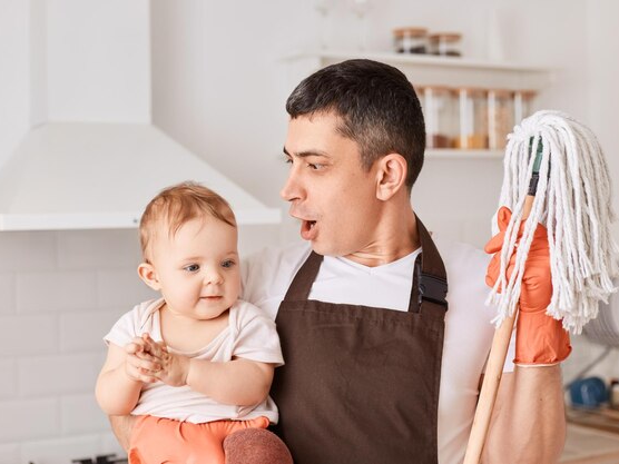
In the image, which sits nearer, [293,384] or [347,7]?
[293,384]

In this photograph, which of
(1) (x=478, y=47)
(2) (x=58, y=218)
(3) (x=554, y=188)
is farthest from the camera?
(1) (x=478, y=47)

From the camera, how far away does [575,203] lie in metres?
1.80

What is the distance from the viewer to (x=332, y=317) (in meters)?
2.10

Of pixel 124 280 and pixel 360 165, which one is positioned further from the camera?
pixel 124 280

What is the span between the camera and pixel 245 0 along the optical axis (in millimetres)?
3593

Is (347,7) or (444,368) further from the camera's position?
(347,7)

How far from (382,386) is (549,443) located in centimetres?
34

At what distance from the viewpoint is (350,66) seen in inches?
82.2

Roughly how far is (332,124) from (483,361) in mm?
562

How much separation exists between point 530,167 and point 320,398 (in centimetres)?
62

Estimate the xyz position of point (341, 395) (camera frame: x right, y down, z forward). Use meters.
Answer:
(0.06, 0.32, 2.04)

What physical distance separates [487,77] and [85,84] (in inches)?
68.3

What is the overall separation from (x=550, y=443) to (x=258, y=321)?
61cm

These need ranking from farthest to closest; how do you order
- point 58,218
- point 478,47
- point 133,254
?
point 478,47, point 133,254, point 58,218

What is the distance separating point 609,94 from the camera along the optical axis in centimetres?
425

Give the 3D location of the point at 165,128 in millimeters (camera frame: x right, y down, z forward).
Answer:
(-479, -344, 3417)

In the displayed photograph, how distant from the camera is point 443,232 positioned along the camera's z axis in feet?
13.0

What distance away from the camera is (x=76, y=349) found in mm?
3317

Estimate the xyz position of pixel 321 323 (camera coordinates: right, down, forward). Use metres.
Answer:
(0.02, 0.19, 2.09)

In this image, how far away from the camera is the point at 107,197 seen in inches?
110

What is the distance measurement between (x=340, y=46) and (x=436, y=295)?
1890 mm

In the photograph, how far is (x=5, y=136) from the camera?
125 inches
